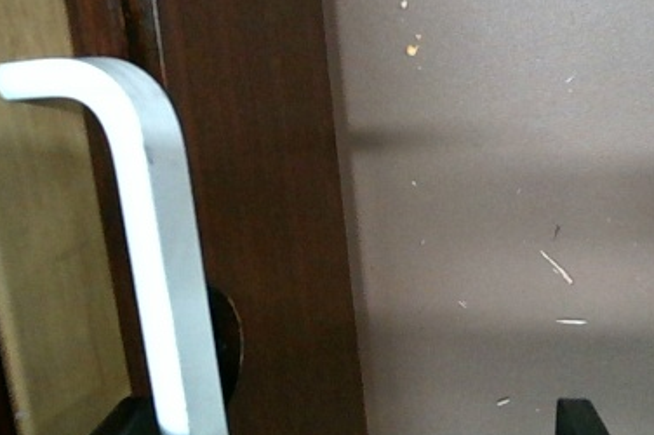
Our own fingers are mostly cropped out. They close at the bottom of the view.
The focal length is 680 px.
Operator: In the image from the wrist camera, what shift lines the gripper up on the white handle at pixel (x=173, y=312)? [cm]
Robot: 3.4 centimeters left, then 3.5 centimeters up
